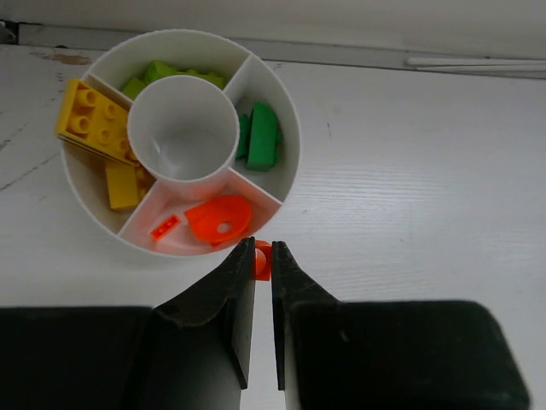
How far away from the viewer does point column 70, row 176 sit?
~19.9 cm.

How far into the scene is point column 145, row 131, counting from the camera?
~21.1 cm.

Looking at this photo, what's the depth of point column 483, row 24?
~35.0 cm.

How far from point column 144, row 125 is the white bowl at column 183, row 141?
~7.5 cm.

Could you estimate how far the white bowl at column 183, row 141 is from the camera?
~28.1 cm.

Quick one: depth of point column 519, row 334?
~34.7 cm.

